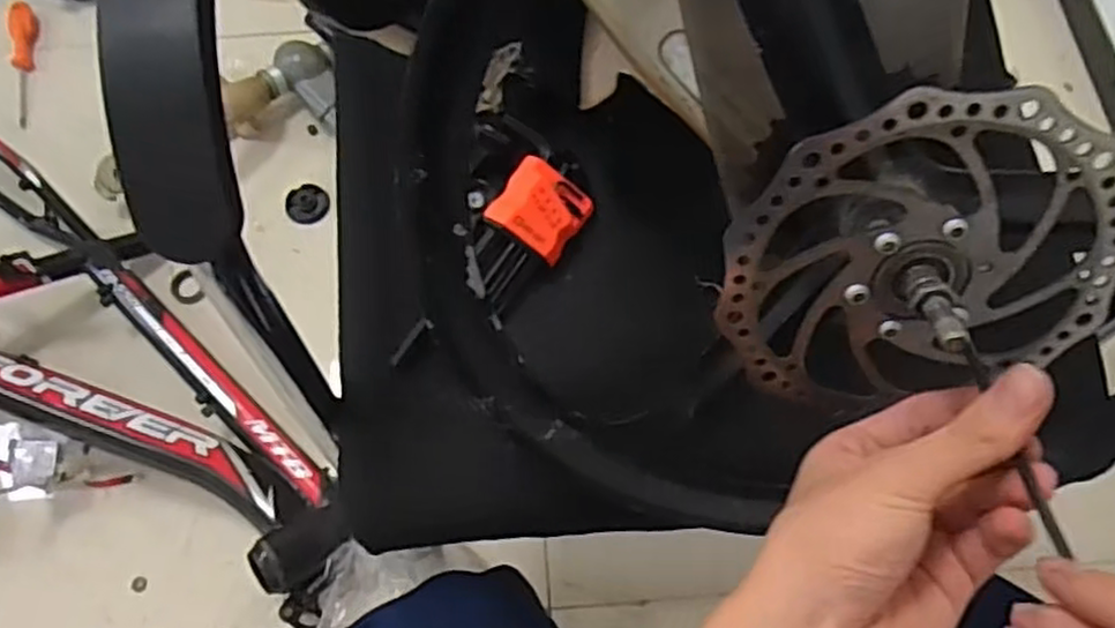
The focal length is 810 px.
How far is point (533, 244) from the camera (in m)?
0.496
